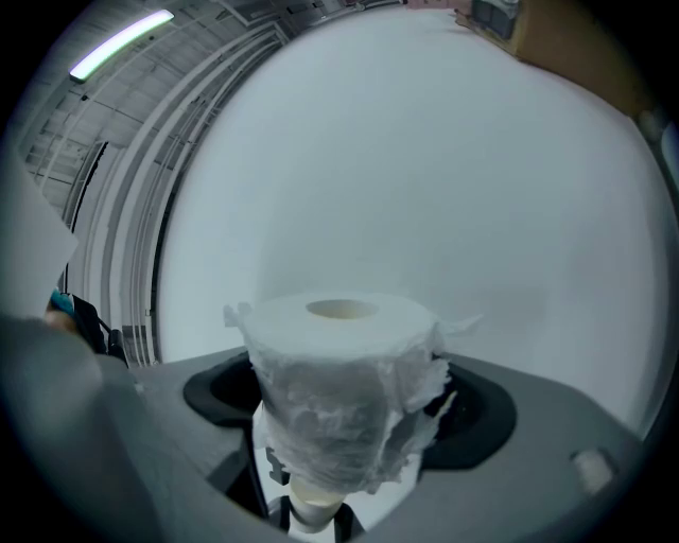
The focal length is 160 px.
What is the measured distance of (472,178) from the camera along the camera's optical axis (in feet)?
0.518

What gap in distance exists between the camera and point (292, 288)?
0.802 feet

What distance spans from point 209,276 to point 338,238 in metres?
0.365

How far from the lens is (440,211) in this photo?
0.565 feet

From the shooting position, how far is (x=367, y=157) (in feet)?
0.716

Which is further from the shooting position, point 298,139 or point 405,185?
point 298,139

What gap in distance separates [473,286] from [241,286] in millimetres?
384

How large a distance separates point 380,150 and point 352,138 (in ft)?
0.213

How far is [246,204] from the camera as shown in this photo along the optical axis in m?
0.315

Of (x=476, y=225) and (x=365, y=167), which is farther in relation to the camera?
(x=365, y=167)

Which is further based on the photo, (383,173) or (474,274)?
(383,173)

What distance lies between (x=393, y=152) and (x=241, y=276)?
1.161 feet

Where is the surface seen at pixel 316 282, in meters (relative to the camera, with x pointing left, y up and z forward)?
(0.034, -0.017, 0.228)

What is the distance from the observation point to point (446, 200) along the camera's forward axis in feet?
0.558

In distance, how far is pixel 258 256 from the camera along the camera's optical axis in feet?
0.934

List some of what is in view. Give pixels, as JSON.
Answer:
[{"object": "new roll", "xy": [340, 383]}]

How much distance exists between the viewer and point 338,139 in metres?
0.246

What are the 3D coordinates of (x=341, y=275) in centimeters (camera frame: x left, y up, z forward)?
(-0.1, -0.6, 21.4)
